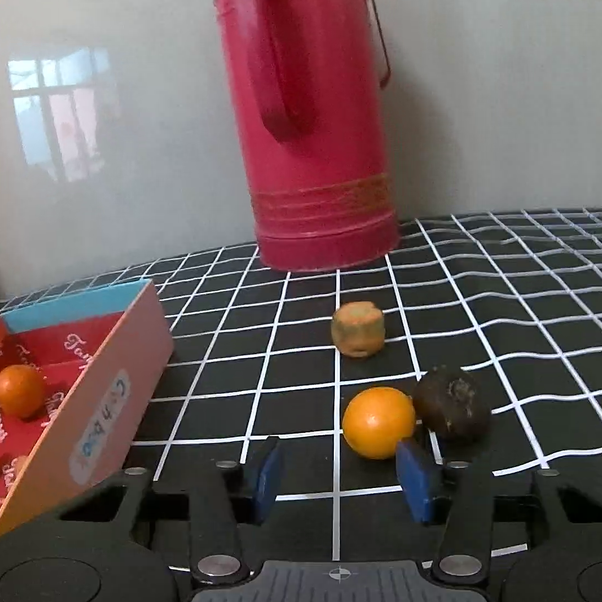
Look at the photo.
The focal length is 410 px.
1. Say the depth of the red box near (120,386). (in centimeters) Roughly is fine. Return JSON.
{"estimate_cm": 20}
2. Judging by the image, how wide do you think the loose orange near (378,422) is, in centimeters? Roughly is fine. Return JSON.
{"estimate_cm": 3}
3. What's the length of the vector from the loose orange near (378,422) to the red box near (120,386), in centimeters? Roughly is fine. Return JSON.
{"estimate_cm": 14}
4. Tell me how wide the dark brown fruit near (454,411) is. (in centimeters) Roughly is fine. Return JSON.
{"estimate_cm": 3}
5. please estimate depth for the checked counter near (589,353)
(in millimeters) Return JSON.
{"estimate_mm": 220}
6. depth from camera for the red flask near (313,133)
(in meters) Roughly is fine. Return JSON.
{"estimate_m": 0.31}
